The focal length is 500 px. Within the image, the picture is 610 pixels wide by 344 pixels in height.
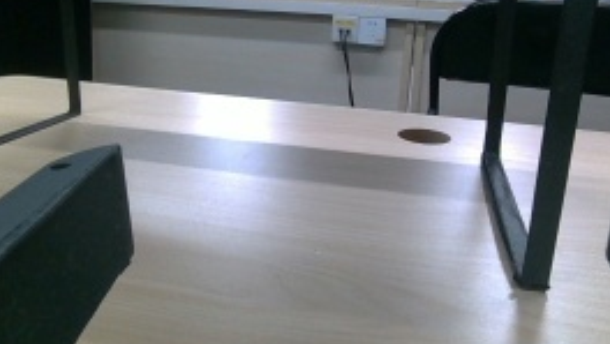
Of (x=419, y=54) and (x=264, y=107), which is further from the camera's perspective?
(x=419, y=54)

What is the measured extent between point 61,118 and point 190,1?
1236 millimetres

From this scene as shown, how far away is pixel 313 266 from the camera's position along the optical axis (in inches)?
11.50

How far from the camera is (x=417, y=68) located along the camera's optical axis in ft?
5.329

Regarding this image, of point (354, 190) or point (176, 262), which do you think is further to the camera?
point (354, 190)

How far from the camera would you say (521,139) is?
1.807ft

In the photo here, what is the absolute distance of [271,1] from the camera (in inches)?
63.57

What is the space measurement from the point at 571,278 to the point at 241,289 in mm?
186

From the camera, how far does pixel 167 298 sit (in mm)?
261

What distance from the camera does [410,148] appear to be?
503mm

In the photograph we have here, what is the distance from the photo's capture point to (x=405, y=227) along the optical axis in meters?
0.343

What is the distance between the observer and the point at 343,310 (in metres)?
0.254

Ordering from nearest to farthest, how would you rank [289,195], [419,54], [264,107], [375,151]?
[289,195] → [375,151] → [264,107] → [419,54]

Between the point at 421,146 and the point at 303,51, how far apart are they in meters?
1.219

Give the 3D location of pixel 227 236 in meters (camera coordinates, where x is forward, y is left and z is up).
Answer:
(0.322, 0.048, -0.040)

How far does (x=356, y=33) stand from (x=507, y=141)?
3.829ft

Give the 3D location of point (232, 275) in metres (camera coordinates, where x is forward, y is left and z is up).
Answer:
(0.282, 0.039, -0.056)

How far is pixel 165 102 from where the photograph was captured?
650 mm

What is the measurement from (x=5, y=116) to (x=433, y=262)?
486mm

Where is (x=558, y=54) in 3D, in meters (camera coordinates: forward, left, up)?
(0.211, -0.110, 0.051)

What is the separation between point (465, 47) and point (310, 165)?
69.2cm

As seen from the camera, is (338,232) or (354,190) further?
(354,190)

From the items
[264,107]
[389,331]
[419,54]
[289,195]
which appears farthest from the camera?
[419,54]
